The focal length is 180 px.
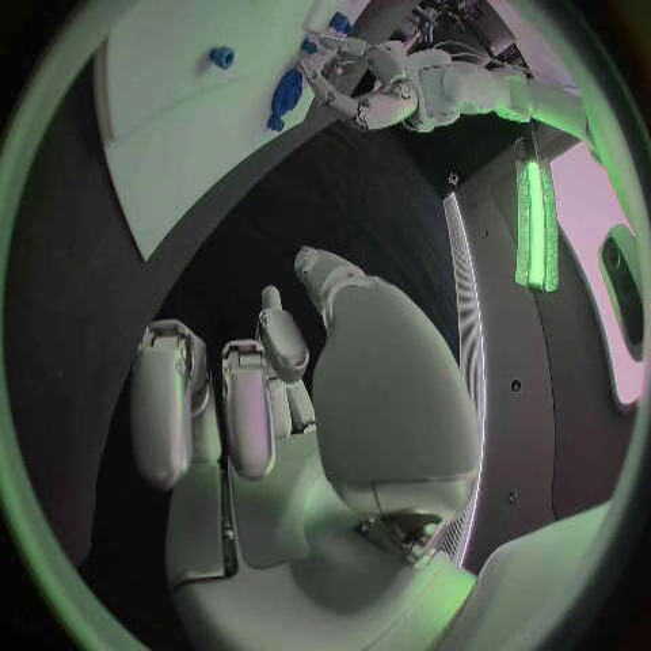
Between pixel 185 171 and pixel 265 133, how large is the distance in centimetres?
16.0

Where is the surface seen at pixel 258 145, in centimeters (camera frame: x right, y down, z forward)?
(-9.9, -22.8, 22.6)

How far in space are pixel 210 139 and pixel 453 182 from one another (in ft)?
11.088

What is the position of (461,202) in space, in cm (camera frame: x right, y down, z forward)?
(215.3, -150.4, 206.0)

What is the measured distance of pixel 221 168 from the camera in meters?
0.181

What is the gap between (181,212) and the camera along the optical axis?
15.5 cm

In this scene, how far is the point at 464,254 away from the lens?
1.891 metres

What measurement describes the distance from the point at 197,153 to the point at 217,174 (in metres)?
0.060

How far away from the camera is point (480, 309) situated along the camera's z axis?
1.518 meters

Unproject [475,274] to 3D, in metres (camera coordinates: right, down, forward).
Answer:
(1.838, -0.484, 1.685)

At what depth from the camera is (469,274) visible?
1.760 m

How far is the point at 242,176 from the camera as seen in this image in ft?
0.815

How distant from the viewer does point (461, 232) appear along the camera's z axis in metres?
1.980

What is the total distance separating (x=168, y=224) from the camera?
144mm

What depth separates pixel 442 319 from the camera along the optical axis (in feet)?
4.726

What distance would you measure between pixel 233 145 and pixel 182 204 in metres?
0.089

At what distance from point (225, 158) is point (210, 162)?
29 millimetres
